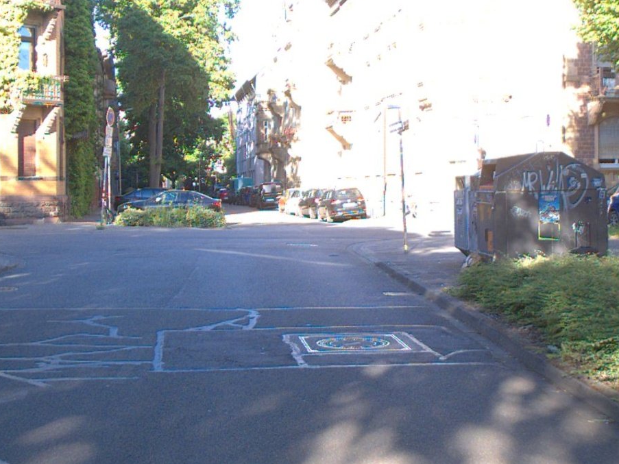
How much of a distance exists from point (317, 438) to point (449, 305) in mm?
7298

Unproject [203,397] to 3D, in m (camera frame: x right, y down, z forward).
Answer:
(-0.78, 1.16, 8.19)

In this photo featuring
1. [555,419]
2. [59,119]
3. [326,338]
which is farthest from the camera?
[59,119]

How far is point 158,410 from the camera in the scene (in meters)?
7.80

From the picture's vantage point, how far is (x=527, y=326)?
11165 millimetres

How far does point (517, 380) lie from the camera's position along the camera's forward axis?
29.1 ft

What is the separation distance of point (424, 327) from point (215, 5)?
51776mm

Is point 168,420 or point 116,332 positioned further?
point 116,332

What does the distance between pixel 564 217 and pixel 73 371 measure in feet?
28.3

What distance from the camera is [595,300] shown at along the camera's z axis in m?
9.86

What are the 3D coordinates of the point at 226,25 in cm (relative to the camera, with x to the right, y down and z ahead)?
(-478, -1135, 6342)

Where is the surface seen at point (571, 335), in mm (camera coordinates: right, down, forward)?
(2308, 866, 9860)

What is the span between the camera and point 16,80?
40.0 metres

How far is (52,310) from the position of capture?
13.9m

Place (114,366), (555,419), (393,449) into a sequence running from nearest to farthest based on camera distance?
(393,449)
(555,419)
(114,366)

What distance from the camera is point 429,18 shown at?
144ft

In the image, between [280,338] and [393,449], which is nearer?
[393,449]

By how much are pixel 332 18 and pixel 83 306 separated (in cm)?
5504

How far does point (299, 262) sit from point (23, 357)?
11.5 metres

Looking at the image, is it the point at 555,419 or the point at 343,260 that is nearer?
the point at 555,419

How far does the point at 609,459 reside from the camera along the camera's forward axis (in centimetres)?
640

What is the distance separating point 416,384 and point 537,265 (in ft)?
16.1

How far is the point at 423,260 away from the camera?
20.4m
